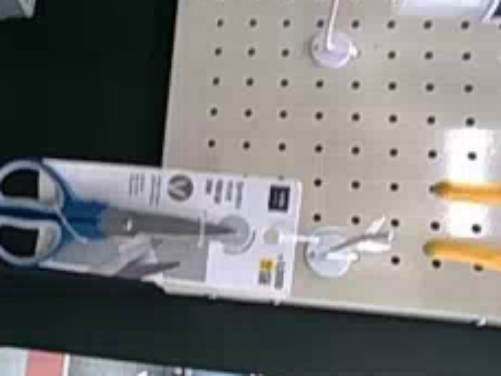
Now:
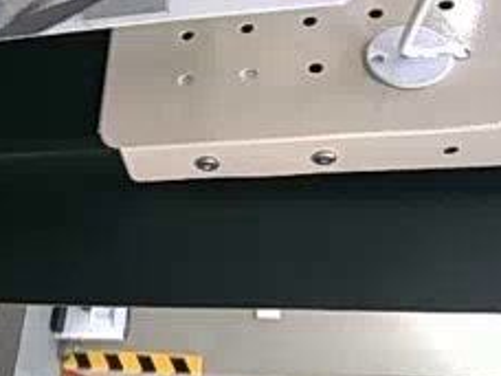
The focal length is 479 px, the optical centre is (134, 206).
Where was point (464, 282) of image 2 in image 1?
[335, 372]
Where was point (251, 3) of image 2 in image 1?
[244, 287]
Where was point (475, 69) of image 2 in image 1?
[360, 271]
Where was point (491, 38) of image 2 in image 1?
[373, 250]
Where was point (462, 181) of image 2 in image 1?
[347, 314]
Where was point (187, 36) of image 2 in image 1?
hidden
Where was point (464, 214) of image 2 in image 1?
[344, 334]
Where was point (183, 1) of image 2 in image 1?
[213, 278]
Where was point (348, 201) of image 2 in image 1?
[285, 317]
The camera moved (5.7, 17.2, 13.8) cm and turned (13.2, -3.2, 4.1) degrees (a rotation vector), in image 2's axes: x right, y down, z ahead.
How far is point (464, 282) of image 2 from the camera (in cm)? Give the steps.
Match in image 1: (335, 372)
Lens distortion: small
With the camera's turn undone = (335, 372) rotated by (-13.2, 3.2, -4.1) degrees = (411, 497)
Parallax in y = 497 - 282 = 215 px
Pixels from centre = 497 - 206 = 291 px
Depth = (focal length * move down - pixels from centre * move ahead) / parallax = (479 * 17.2 - 291 * 13.8) / 215 = (8238.8 - 4015.8) / 215 = 4223 / 215 = 19.6 cm
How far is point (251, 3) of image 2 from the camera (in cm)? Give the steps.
Match in image 1: (244, 287)
Lens distortion: small
With the camera's turn undone = (244, 287) rotated by (-13.2, 3.2, -4.1) degrees = (291, 399)
Parallax in y = 399 - 3 = 396 px
Pixels from centre = 399 - 206 = 193 px
Depth = (focal length * move down - pixels from centre * move ahead) / parallax = (479 * 17.2 - 193 * 13.8) / 396 = (8238.8 - 2663.4) / 396 = 5575.4 / 396 = 14.1 cm
